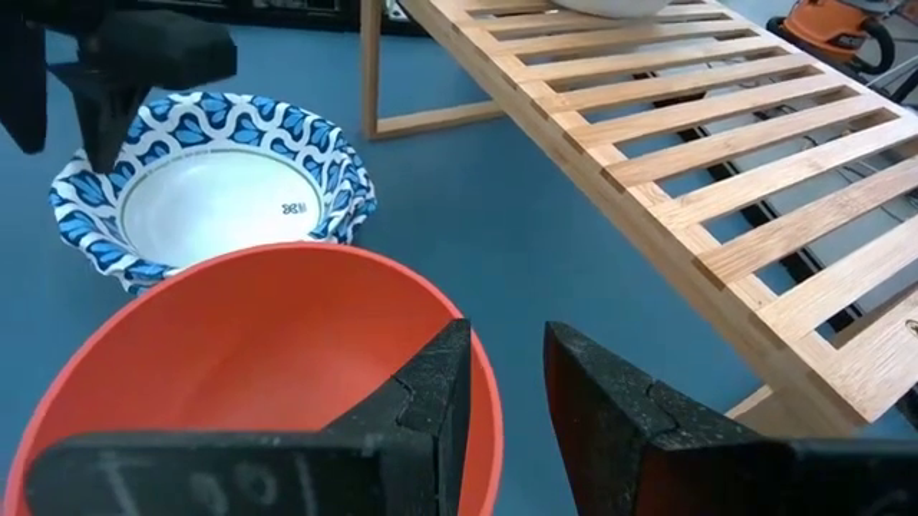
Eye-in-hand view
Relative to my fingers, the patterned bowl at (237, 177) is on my left.
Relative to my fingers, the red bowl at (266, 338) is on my left.
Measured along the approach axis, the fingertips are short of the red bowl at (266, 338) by 0.105 m.
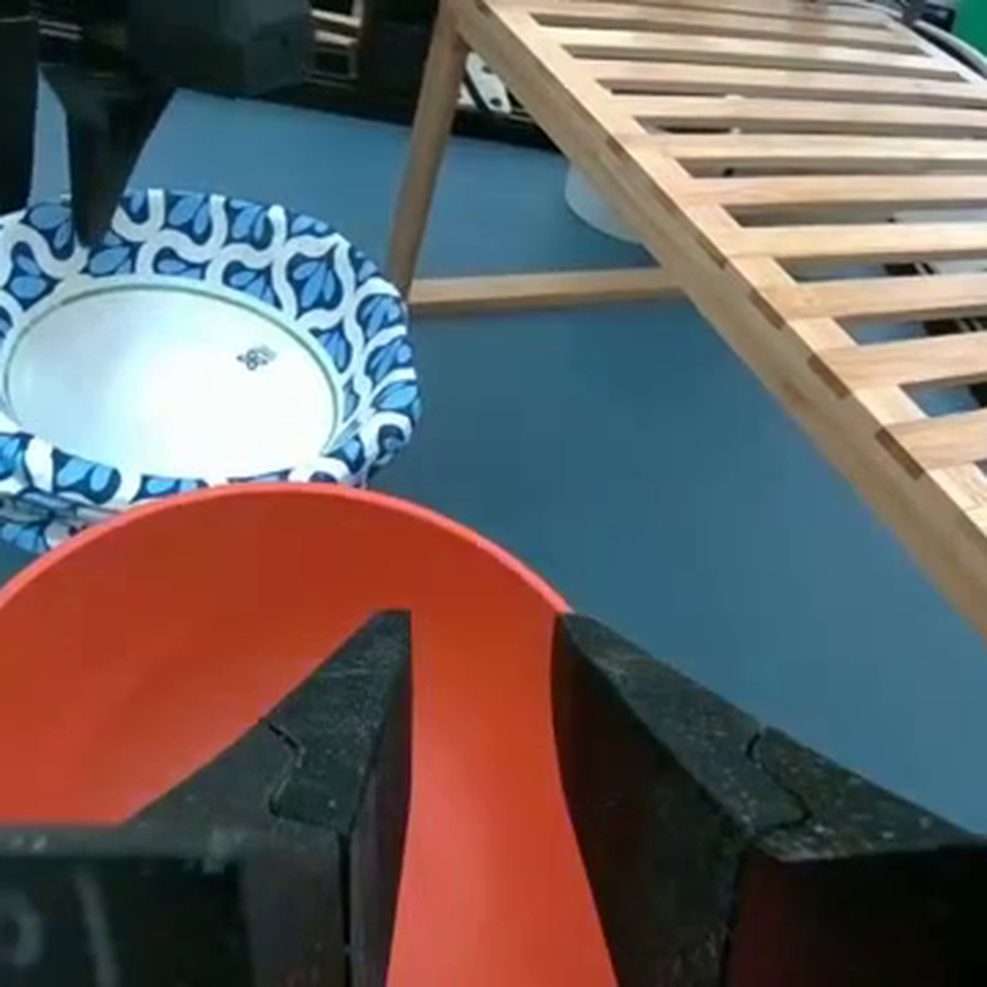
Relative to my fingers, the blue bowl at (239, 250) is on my left.
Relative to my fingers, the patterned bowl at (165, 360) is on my left.
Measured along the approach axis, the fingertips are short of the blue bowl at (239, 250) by 0.303 m.
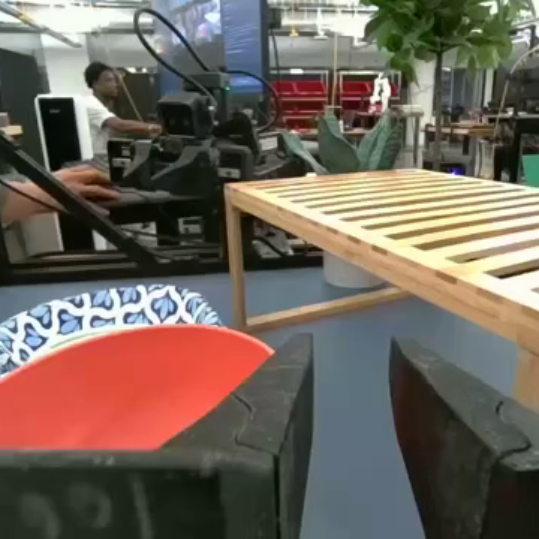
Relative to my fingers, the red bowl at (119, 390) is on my left.
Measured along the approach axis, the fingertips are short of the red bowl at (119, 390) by 0.145 m.
